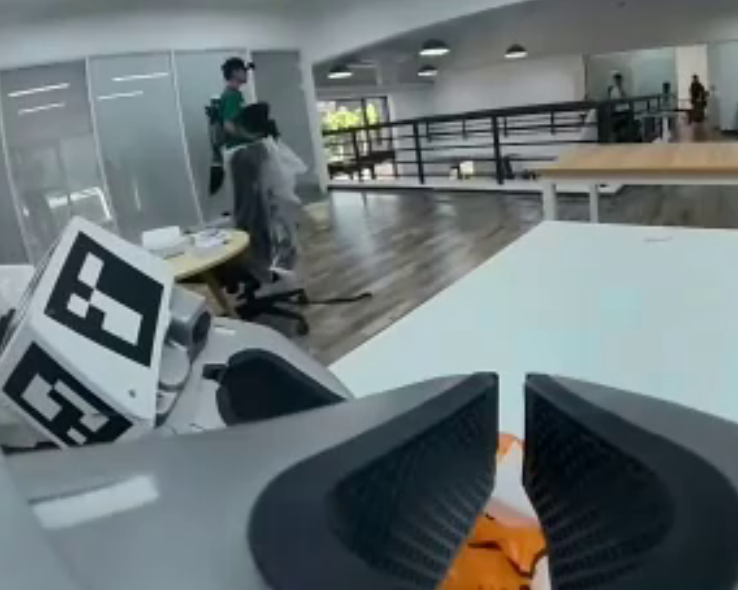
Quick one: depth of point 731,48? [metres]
2.51
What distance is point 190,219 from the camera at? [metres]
4.92
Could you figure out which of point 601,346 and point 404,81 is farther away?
point 404,81
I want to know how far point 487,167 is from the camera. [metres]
4.38
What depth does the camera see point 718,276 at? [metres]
0.42
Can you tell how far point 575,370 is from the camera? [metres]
0.39
